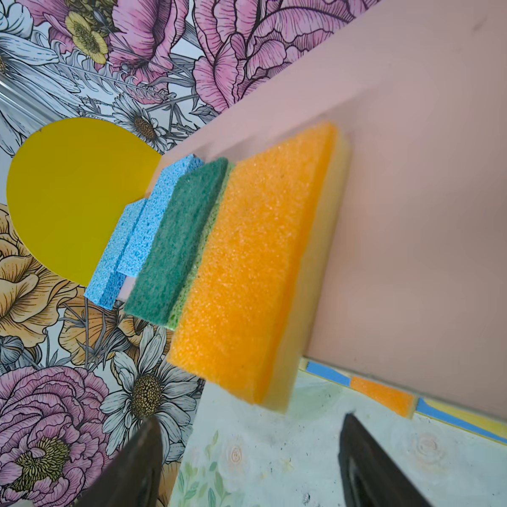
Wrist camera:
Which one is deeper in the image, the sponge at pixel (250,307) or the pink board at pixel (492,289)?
sponge
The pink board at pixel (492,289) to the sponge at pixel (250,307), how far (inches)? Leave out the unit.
3.1
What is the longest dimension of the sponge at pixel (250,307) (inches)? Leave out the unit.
4.6
